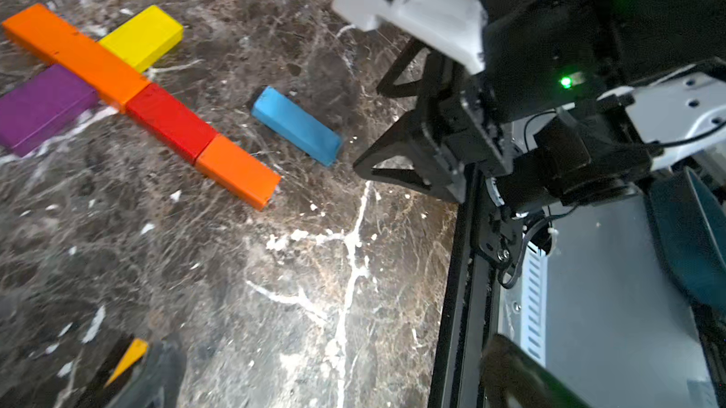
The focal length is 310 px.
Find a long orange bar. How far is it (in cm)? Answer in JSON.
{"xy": [34, 28], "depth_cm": 21.1}
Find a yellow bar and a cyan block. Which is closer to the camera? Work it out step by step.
Yellow bar: at (149, 34), depth ≈ 25.0 cm
Cyan block: at (276, 111), depth ≈ 27.8 cm
Comparison: 25.0 < 27.8
Answer: yellow bar
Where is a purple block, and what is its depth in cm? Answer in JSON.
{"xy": [31, 113], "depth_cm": 19.2}
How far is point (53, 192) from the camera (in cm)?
19.3
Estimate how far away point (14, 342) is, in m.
0.162
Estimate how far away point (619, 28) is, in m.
0.129
